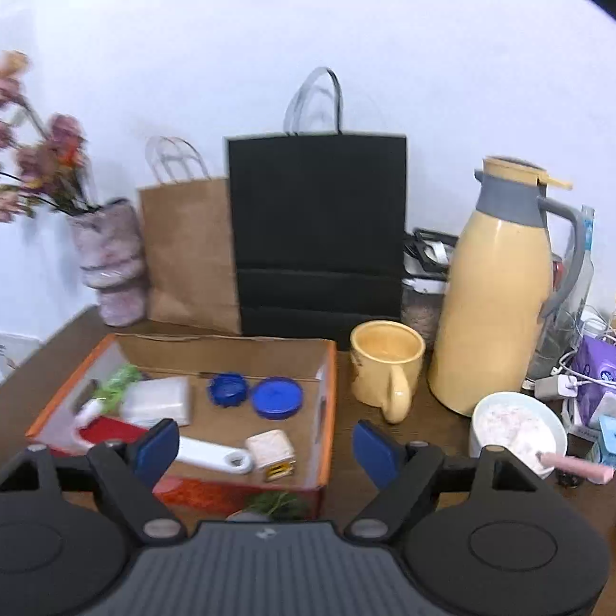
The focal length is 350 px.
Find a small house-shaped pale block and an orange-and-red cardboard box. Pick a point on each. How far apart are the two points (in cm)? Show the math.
Small house-shaped pale block: pixel (271, 450), depth ≈ 35.0 cm
Orange-and-red cardboard box: pixel (328, 407), depth ≈ 34.9 cm
Offset in the image plane ≈ 7.3 cm
Depth offset = 35.0 − 34.9 = 0.1 cm
Distance = √(offset in the image plane² + depth offset²) = √(7.3² + 0.1²) = 7.3 cm
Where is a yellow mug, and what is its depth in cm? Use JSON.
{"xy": [386, 369], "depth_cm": 39.4}
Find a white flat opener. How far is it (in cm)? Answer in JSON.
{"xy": [214, 455], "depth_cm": 35.7}
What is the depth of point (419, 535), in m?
0.05
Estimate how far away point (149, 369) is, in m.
0.53
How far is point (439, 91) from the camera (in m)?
0.39
